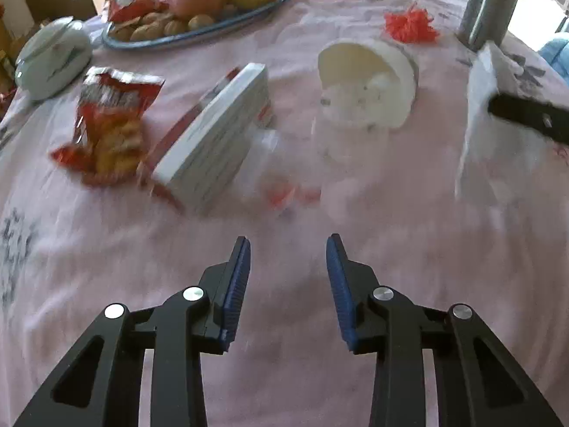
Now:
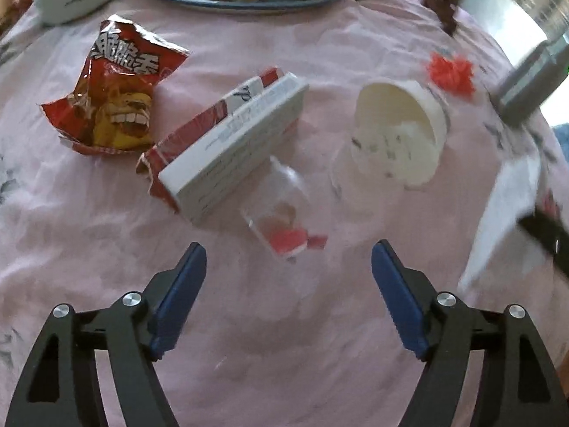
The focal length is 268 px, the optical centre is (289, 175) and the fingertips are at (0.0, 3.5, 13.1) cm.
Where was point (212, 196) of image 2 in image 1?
[207, 183]
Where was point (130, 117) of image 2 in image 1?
[124, 144]
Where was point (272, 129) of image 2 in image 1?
[246, 113]
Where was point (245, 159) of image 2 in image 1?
[229, 145]
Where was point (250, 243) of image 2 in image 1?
[254, 218]
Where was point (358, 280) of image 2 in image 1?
[369, 228]
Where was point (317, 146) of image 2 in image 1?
[296, 122]
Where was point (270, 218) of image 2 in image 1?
[267, 191]
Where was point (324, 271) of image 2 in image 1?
[331, 226]
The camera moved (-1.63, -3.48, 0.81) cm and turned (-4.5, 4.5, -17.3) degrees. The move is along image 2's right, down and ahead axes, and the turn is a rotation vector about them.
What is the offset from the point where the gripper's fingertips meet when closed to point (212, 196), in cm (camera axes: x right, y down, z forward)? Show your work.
In image 1: (207, 183)
Lens distortion: small
Corrected for the turn = (207, 183) rotated by (4.5, -4.5, 17.3) degrees = (188, 133)
Disparity in y = 133 - 196 = -63 px
Pixels from centre = 133 - 175 = -42 px
Depth = (focal length * move down - pixels from centre * move ahead) / disparity = (268 * (-3.48) - (-42) * 0.81) / (-63) = (-932.64 - (-34.02)) / (-63) = -898.62 / (-63) = 14.3 cm
Right of the camera ≈ -4.3 cm
Down from the camera ≈ 1.1 cm
From the fingertips = (right, down, depth) - fingertips = (-4.3, 1.1, 14.3) - (0.0, 3.5, 13.1) = (-4.3, -2.4, 1.2) cm
Between the fingers? no
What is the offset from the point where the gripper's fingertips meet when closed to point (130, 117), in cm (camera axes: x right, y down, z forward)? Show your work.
In image 1: (124, 144)
Lens distortion: too large to triangulate
Depth by eye ≈ 14.6 cm
Right of the camera ≈ -10.2 cm
Down from the camera ≈ -3.7 cm
From the fingertips = (right, down, depth) - fingertips = (-10.2, -3.7, 14.6) - (0.0, 3.5, 13.1) = (-10.2, -7.2, 1.5) cm
Between the fingers? no
